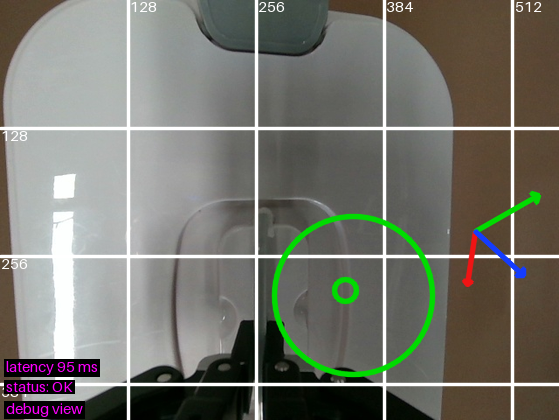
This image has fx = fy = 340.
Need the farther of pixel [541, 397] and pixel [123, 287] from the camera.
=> pixel [541, 397]
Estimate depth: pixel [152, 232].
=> roughly 18.1 cm
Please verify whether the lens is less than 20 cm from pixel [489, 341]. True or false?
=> false
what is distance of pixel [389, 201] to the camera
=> roughly 20.1 cm
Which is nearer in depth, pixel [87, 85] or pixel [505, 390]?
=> pixel [87, 85]
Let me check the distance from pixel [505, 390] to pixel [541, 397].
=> roughly 5.4 cm
